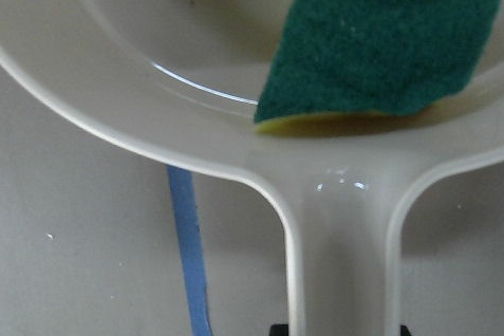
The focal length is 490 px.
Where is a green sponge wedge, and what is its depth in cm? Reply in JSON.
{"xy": [387, 52], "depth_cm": 15.2}
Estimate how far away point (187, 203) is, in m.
0.210
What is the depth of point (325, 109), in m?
0.156
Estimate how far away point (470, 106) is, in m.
0.164
